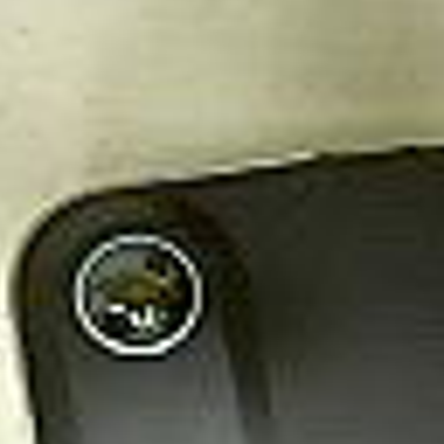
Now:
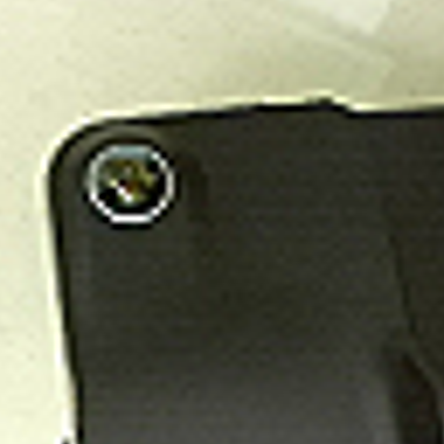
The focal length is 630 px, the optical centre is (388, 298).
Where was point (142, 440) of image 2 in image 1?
out of view
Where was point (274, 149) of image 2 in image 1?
[341, 227]
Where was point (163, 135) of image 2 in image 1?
[183, 214]
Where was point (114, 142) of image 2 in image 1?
[112, 233]
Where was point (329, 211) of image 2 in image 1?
[419, 318]
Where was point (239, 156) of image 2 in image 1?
[293, 239]
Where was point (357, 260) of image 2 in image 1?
out of view
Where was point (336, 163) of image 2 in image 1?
[427, 245]
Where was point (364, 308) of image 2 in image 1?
out of view
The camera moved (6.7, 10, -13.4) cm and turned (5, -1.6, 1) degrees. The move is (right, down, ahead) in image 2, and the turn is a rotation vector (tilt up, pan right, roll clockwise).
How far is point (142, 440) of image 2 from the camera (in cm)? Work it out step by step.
In image 1: out of view, so can't triangulate
Estimated depth ~ 39.1 cm
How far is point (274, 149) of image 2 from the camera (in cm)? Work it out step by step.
In image 1: (341, 227)
Lens distortion: small
Without the rotation = (341, 227) rotated by (-5, 1.6, -1) degrees = (358, 283)
Parallax in y = 283 - 149 = 134 px
Pixels from centre = 283 - 298 = -15 px
Depth = (focal length * move down - pixels from centre * move ahead) / parallax = (630 * 10 - (-15) * (-13.4)) / 134 = (6300 - 201) / 134 = 6099 / 134 = 45.5 cm
